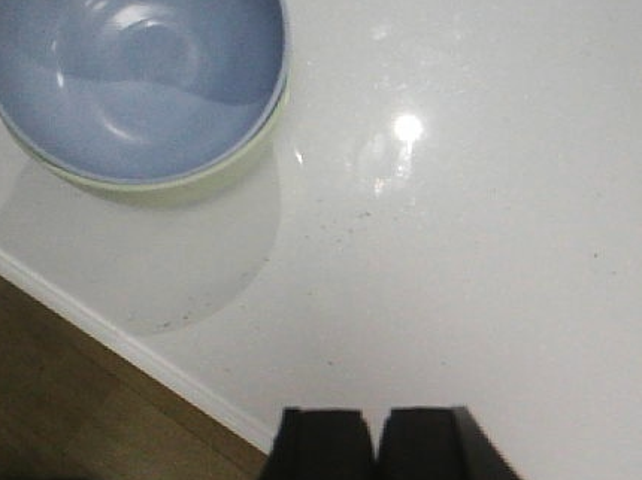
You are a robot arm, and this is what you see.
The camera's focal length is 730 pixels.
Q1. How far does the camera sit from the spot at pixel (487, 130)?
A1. 0.398 metres

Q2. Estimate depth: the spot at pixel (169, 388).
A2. 0.344 metres

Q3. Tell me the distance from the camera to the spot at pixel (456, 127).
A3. 0.399 metres

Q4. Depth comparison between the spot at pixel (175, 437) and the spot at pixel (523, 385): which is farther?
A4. the spot at pixel (175, 437)

